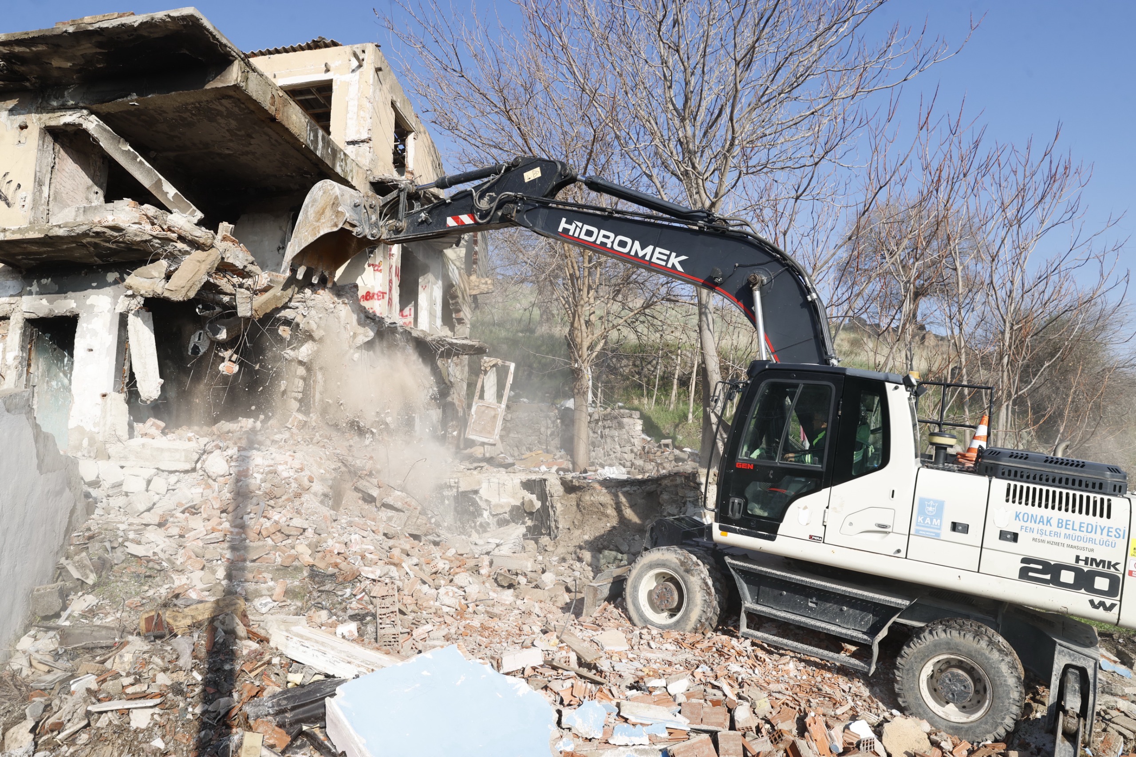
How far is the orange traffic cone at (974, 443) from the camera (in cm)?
509.8
